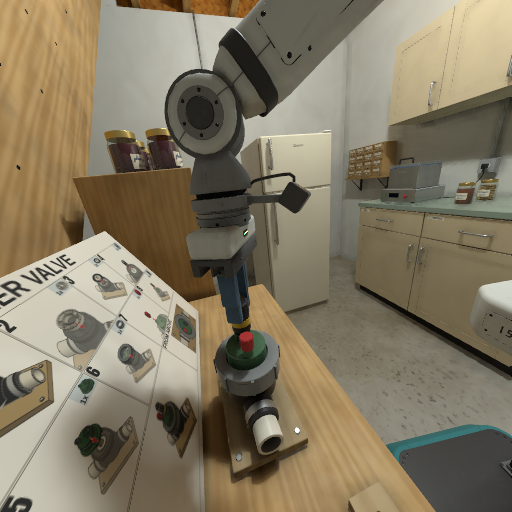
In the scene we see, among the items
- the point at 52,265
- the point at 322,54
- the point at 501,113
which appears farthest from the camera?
the point at 501,113

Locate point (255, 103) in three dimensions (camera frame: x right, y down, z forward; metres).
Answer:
(0.000, -0.144, 0.187)

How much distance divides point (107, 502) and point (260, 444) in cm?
14.5

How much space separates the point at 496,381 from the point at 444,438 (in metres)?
0.79

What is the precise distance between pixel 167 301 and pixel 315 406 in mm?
355

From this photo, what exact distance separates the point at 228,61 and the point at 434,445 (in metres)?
1.13

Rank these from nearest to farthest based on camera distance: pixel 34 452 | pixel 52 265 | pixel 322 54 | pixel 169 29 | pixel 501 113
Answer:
pixel 34 452 → pixel 322 54 → pixel 52 265 → pixel 501 113 → pixel 169 29

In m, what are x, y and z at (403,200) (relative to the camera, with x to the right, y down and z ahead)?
(1.105, -0.416, 1.484)

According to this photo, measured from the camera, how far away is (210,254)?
19.8cm

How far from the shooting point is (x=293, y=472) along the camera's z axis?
0.24 metres

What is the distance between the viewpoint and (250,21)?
16.2cm

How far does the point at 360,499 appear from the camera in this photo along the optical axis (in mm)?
202

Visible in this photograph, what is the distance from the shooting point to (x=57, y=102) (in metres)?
0.59

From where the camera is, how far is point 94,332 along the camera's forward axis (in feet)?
0.81

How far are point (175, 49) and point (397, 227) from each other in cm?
244.5

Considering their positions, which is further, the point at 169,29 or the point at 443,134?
the point at 169,29

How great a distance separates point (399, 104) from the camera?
150.9 centimetres

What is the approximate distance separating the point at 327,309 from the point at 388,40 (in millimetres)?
2492

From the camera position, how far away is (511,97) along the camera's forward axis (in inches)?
47.22

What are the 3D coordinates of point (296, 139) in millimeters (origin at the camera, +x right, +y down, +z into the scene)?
(280, -806, 1371)

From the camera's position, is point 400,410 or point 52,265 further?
point 400,410

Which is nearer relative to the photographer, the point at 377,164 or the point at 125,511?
the point at 125,511

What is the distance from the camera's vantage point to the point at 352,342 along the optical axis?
1.44 meters
